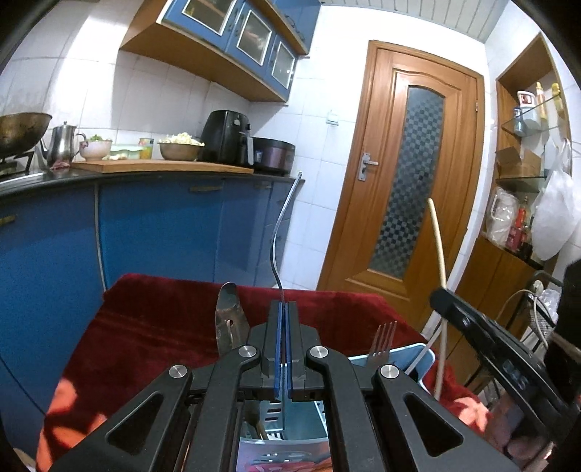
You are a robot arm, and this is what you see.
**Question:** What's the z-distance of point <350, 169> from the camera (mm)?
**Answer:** Approximately 1295 mm.

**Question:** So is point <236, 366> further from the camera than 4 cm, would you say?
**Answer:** Yes.

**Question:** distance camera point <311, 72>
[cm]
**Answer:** Approximately 119.2 cm.

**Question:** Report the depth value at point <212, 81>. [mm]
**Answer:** Approximately 1004 mm.

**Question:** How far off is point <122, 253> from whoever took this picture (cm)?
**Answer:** Approximately 45.0 cm.

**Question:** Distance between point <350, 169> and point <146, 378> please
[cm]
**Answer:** Approximately 139.7 cm.

